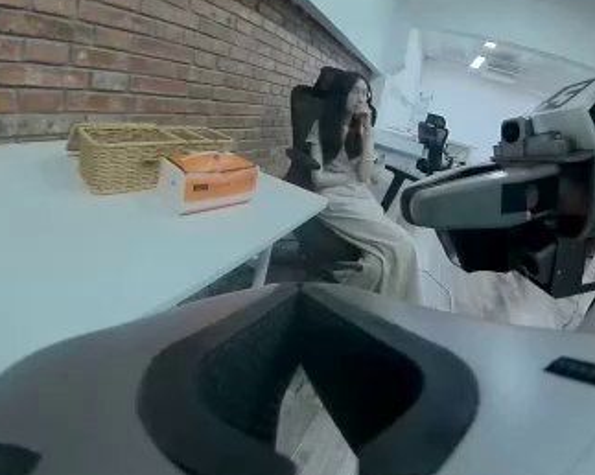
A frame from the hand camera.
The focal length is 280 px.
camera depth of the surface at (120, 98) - 64.4 centimetres
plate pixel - can't see any plate
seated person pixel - (350, 175)
